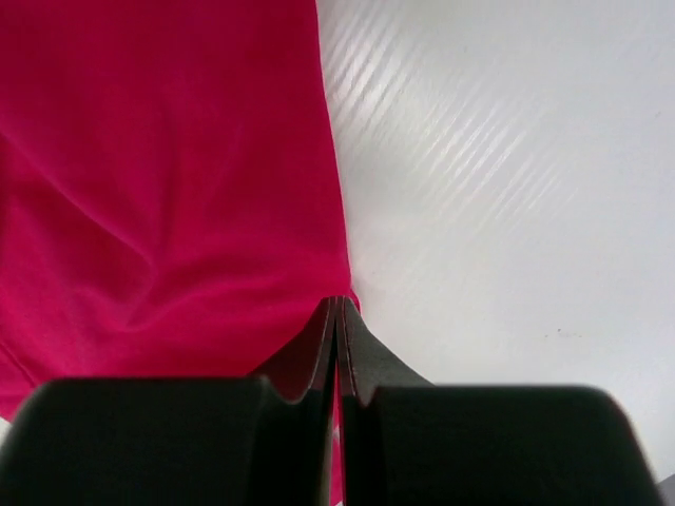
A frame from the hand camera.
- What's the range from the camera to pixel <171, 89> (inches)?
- 5.2 inches
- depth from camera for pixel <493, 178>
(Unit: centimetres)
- 17.2 centimetres
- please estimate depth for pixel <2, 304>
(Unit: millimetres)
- 170 millimetres
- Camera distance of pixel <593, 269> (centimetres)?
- 21.3 centimetres
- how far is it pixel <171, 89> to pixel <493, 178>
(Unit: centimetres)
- 12.7 centimetres
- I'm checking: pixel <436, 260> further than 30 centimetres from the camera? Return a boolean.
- False
